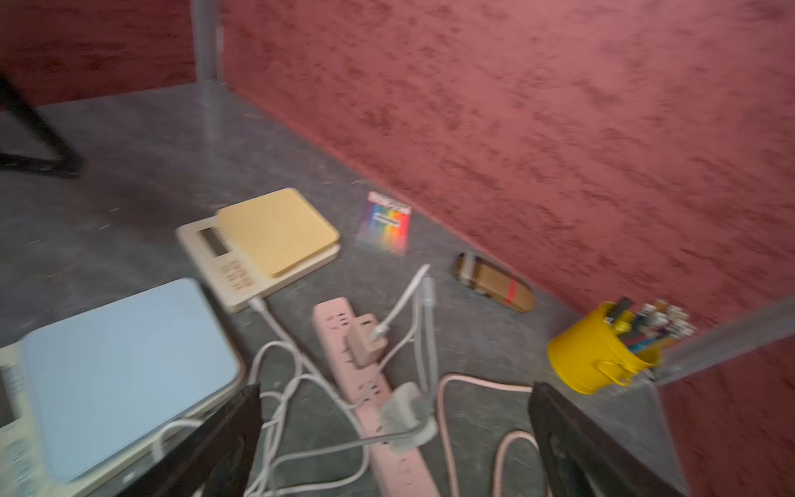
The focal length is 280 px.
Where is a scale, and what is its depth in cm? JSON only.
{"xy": [266, 240], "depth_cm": 38.3}
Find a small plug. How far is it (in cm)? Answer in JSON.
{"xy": [365, 347], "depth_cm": 29.8}
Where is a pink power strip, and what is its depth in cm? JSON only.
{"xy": [404, 478], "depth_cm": 27.0}
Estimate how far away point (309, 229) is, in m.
0.424
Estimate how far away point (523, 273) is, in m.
0.628
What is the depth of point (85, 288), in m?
0.298
